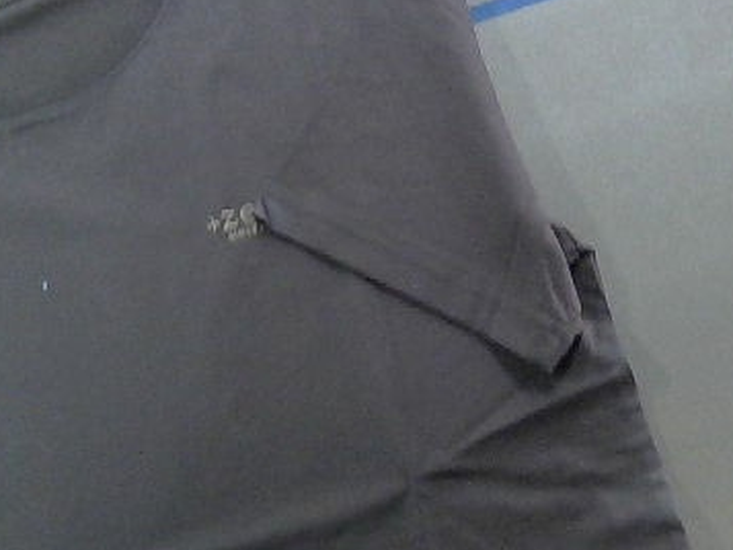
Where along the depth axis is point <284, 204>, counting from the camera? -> 483 millimeters
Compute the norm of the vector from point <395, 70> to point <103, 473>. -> 246 millimeters
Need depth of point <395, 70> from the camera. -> 488 millimeters
